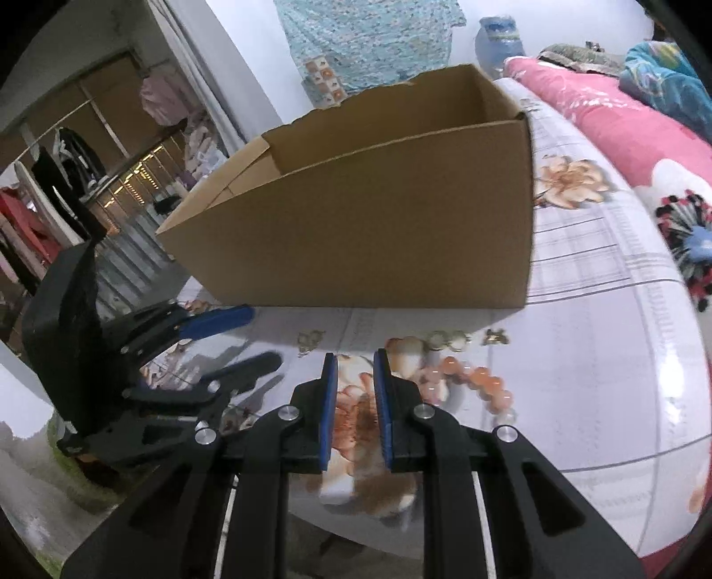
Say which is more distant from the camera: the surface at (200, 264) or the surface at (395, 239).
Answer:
The surface at (200, 264).
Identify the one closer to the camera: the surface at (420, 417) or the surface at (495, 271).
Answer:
The surface at (420, 417).
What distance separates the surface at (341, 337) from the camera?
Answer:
0.192 metres.
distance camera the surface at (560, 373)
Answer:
0.106 metres.
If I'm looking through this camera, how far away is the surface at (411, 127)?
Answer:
0.266 metres.
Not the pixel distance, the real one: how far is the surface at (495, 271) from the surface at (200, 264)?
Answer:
0.234 metres.
